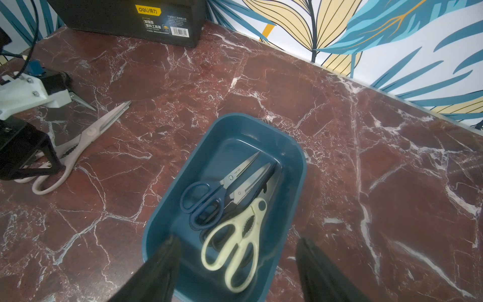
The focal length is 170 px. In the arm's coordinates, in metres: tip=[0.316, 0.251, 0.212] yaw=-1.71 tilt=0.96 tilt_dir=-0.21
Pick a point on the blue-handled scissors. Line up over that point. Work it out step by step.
Blue-handled scissors: pixel (213, 197)
Going straight down, the gripper lands at: (227, 246)
Gap right in the image ≈ -0.023 m
Gap up in the image ≈ 0.063 m
Image right, in the arm's axes = (cos(yaw), sin(yaw)) = (cos(-1.71), sin(-1.71)) = (-0.139, -0.990)
Image up, in the arm's axes = (-sin(yaw), cos(yaw)) = (0.990, -0.139)
Move = gap right × image right + gap up × image up = -0.023 × (-0.139, -0.990) + 0.063 × (0.990, -0.139) = (0.066, 0.014) m
Goal = tip + move = (0.316, 0.251) + (0.066, 0.014) = (0.382, 0.265) m
Distance to move = √(0.066² + 0.014²) = 0.067 m
Lined up to begin with (within 0.02 m)? 0.067 ≥ 0.02, so no
